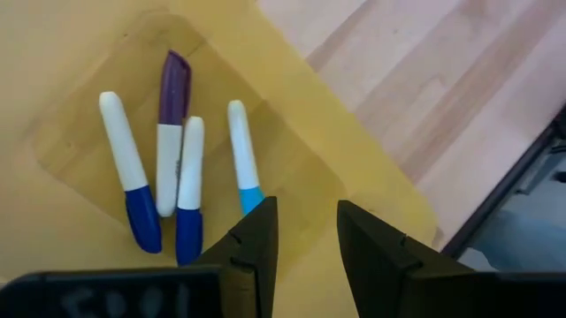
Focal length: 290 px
[request] From where this photo was taken, how far away is the yellow tray at [292, 159]? In cm, please. Return JSON.
[reply] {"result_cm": 18.3}
[request] From where this photo was taken, how far away is the point at [131, 63]? In cm, please. Return JSON.
[reply] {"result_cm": 15.1}
[request] From where this photo was taken, how far away is the point at [187, 207]? In cm, please. Return JSON.
[reply] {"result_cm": 15.9}
[request] From where this photo was taken, how far away is the point at [135, 61]? In cm, please. Return JSON.
[reply] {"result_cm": 15.2}
[request] From where this photo was taken, how far away is the point at [46, 293]? In cm, please. Return JSON.
[reply] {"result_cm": 3.6}
